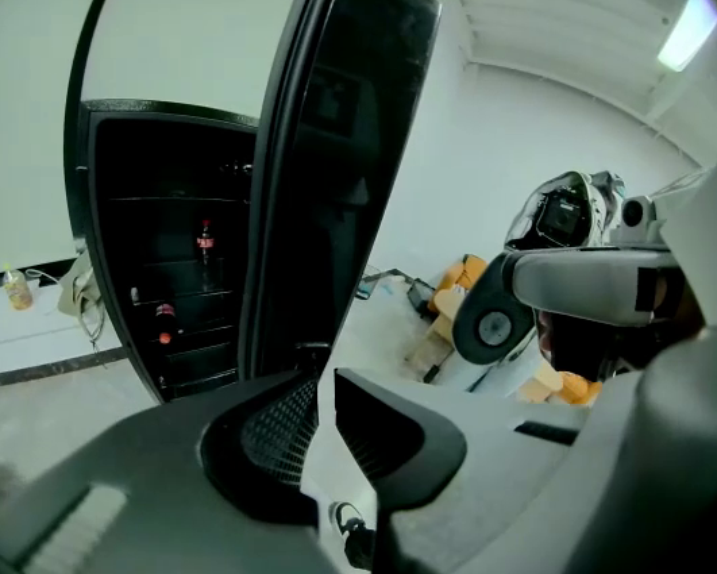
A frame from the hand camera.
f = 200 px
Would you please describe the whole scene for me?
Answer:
A dark fridge stands with its door open, and a few bottles are visible on its shelves. Grey and black robot parts fill much of the foreground and the right side. Behind them are pale walls, a light-coloured floor and some orange and tan objects.
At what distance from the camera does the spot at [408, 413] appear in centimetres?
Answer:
Approx. 7 centimetres.
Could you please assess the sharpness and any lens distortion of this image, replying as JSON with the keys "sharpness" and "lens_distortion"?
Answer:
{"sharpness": "somewhat soft", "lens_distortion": "strong wide-angle curvature"}
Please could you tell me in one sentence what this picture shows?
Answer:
It shows a wide-angle view past robot parts towards an open dark fridge with a few bottles inside, in a pale-walled room.
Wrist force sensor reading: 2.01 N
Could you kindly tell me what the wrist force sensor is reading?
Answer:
2.01 N
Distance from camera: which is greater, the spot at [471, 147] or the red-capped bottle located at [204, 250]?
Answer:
The spot at [471, 147].
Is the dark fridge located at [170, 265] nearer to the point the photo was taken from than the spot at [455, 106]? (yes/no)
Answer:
Yes.
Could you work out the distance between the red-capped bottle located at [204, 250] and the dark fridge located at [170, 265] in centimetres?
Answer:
Approx. 14 centimetres.
